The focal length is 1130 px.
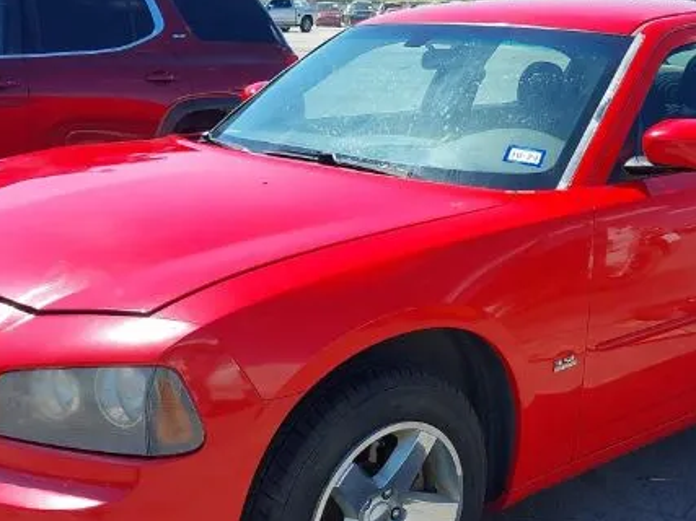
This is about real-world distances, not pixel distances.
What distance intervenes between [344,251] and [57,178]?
1202mm

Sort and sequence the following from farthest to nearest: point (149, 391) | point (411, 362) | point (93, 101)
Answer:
1. point (93, 101)
2. point (411, 362)
3. point (149, 391)

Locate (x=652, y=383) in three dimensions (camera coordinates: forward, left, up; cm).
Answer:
(357, -97, -39)

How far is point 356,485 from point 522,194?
1.01 metres

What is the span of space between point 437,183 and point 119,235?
3.21ft

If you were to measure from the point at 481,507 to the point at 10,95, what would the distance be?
4.47m

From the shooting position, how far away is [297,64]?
4.51 m

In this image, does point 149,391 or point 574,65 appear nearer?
point 149,391

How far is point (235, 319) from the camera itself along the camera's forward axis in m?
2.50

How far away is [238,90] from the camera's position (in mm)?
7411

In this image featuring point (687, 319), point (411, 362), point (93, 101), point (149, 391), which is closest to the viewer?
point (149, 391)

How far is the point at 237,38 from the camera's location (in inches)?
301

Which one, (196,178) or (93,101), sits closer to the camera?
(196,178)

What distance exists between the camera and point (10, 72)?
665 cm

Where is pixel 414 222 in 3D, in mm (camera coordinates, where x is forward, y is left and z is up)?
(3014, -177, 101)

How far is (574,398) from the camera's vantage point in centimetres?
330

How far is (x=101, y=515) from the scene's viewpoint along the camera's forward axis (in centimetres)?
240

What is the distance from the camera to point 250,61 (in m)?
7.56

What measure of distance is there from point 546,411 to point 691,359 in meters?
0.73

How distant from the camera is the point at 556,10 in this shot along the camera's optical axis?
4.05 m

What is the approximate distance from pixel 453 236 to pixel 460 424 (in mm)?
496

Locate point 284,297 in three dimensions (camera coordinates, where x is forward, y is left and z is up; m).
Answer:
(2.59, 0.14, -0.08)
